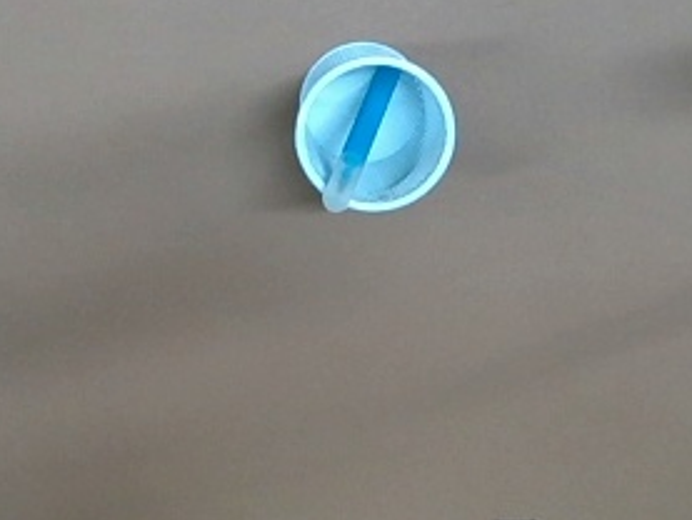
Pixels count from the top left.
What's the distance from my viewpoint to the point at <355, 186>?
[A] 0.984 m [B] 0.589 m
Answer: B
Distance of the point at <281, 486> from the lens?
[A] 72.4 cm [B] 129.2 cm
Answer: A
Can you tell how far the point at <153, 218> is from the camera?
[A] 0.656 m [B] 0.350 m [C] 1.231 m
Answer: A
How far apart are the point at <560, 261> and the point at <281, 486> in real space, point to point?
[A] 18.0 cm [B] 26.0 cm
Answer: B
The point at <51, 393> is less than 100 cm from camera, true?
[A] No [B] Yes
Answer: B
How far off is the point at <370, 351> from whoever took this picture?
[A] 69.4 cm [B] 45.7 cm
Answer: A
